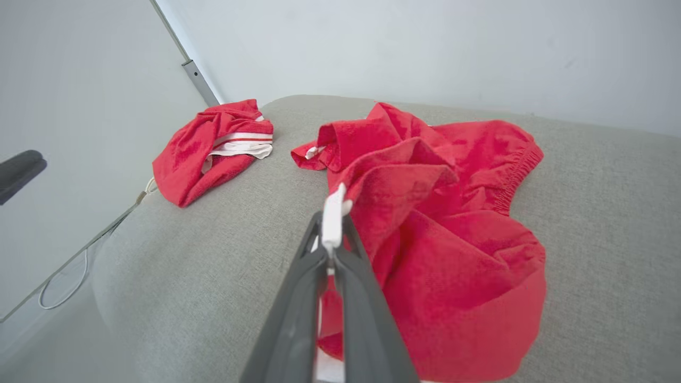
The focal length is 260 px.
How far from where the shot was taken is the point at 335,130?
22.3 centimetres

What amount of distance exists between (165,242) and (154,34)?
827 mm

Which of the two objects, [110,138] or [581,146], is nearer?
[581,146]

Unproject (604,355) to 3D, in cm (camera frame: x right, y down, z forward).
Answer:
(15.6, 9.7, 14.1)

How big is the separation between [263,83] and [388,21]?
0.48 m

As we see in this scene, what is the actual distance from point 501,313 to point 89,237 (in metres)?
1.12

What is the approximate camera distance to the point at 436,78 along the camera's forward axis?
1.656 feet

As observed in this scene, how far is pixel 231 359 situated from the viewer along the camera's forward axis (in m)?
0.21

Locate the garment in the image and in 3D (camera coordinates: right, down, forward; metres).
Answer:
[452, 240], at (0.072, 0.032, 0.163)

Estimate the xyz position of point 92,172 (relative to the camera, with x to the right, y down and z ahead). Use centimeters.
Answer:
(-75.2, -5.4, 77.6)

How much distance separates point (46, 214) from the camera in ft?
2.32

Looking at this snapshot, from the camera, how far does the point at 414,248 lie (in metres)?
0.17

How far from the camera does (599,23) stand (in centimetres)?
32.4

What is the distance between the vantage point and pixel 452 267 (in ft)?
0.51

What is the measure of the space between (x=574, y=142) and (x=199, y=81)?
3.519 ft

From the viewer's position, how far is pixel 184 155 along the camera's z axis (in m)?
0.37

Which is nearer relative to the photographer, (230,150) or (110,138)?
(230,150)

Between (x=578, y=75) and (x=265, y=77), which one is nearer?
(x=578, y=75)
